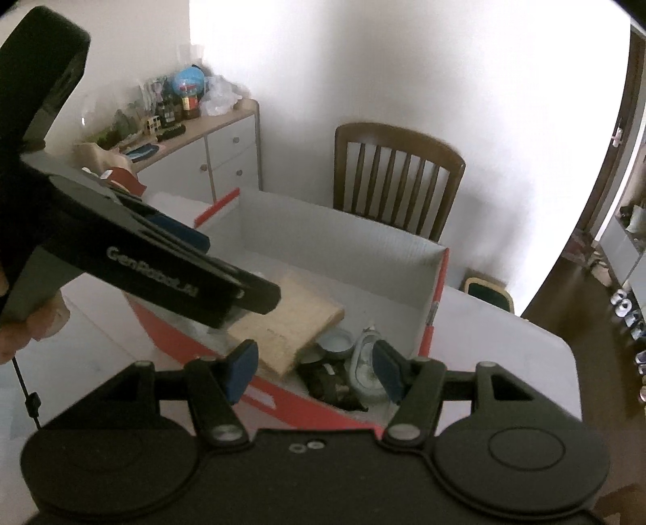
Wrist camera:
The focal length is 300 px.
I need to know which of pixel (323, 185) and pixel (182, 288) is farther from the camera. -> Pixel (323, 185)
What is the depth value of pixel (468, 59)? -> 65.1cm
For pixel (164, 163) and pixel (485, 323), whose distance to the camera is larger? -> Pixel (164, 163)
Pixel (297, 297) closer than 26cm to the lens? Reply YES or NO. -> NO
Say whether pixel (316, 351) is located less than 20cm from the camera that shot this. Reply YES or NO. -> NO
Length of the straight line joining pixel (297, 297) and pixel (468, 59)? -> 89.3cm
